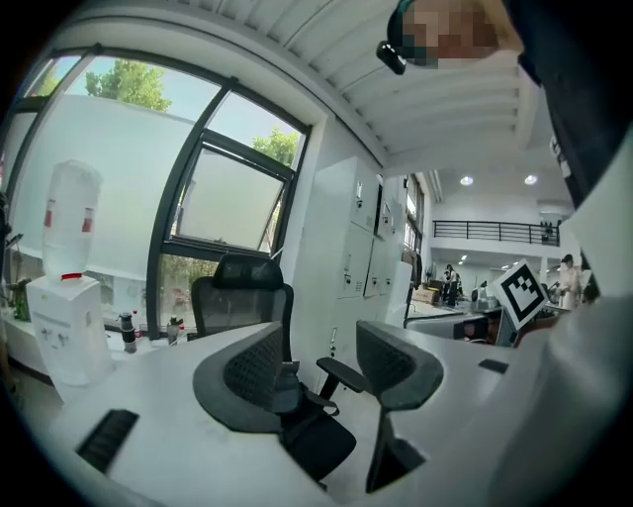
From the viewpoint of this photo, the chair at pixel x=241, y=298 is 26.0 in away.
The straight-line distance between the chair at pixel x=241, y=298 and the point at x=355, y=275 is 25.7 in.
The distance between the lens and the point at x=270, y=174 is 49.2 in.
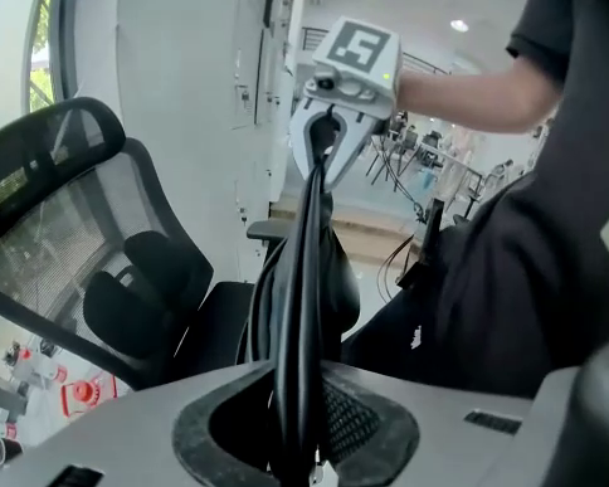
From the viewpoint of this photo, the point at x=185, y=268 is 20.1 in away.
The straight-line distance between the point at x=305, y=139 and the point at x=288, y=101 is 63.4 in.
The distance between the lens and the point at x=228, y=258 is 32.6 in.
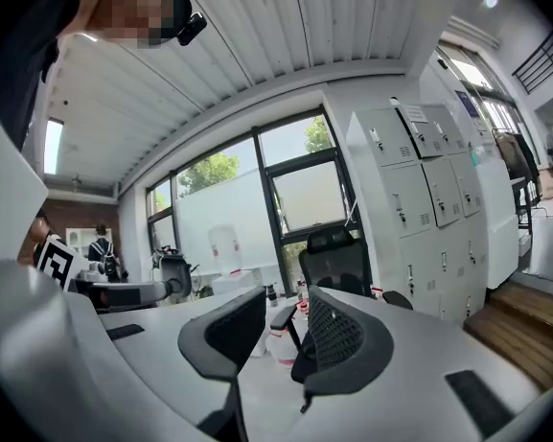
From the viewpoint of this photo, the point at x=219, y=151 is 77.2 in away.
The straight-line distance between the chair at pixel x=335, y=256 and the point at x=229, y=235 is 36.2 in.
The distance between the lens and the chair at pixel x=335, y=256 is 39.1 in.
